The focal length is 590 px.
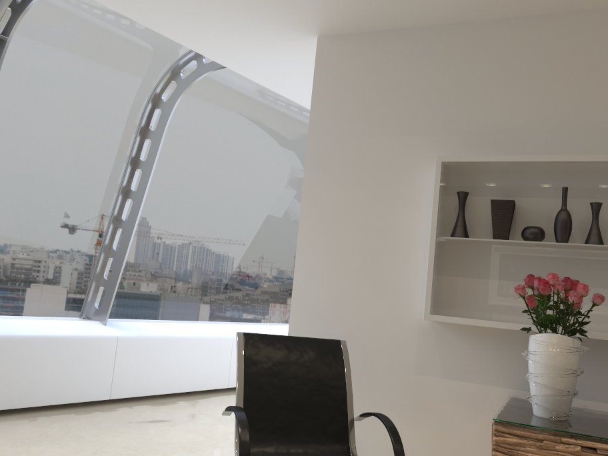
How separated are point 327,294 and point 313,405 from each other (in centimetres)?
82

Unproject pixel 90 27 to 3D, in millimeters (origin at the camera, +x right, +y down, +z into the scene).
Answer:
(-1700, -1593, 4705)

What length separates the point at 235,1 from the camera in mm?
3582

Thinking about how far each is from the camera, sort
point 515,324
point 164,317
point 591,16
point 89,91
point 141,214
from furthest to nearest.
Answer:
point 164,317
point 141,214
point 89,91
point 591,16
point 515,324

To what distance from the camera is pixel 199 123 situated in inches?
238

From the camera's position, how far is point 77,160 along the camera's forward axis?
17.0ft

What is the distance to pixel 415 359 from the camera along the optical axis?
3.41 m

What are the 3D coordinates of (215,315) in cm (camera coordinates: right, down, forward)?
(-107, 105, 708)

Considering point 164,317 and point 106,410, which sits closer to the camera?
point 106,410

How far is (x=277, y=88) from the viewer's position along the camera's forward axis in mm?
5056

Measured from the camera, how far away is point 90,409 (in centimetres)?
512

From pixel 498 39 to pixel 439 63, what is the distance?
1.16 ft

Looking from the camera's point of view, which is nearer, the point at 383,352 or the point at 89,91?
the point at 383,352

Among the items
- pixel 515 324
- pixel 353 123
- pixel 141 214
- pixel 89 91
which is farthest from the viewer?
pixel 141 214

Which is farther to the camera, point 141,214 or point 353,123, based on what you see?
point 141,214

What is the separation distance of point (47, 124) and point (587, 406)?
441 centimetres

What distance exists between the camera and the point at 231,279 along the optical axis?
23.3 feet

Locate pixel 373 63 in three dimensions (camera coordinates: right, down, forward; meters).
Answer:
(0.44, -1.04, 3.78)

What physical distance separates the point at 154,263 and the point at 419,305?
3.52 metres

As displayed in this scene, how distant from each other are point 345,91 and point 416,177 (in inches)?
29.8

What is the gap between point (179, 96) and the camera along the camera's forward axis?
5348mm

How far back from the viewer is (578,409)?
9.80 feet

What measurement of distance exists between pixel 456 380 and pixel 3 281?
3834mm
